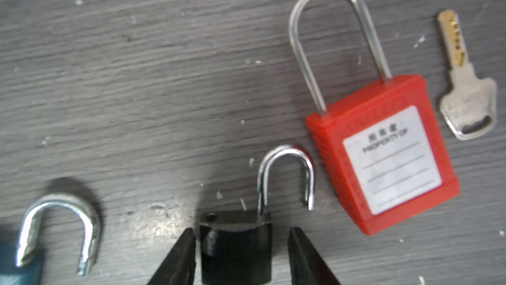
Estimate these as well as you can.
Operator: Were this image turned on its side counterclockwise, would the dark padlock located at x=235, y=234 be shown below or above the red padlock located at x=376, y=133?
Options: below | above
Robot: below
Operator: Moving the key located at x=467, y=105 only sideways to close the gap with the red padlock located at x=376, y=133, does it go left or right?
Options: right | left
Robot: left
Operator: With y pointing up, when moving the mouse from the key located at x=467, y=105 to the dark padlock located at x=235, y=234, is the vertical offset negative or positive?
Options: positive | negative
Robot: negative
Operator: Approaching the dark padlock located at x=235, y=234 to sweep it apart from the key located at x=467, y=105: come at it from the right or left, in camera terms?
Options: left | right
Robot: right
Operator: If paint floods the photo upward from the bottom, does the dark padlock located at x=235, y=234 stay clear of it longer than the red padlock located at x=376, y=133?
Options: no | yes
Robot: no
